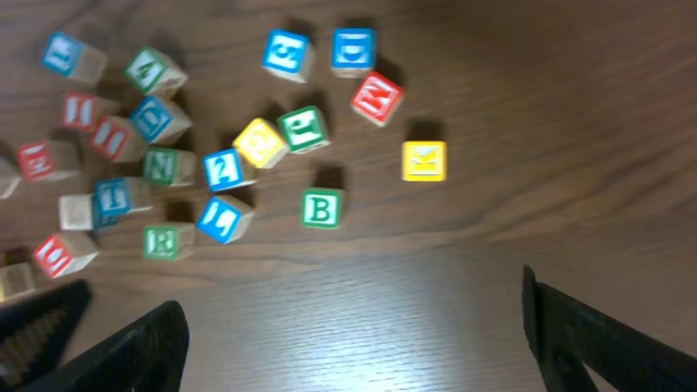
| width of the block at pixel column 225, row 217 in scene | 3.9 centimeters |
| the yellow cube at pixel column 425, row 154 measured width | 3.2 centimeters |
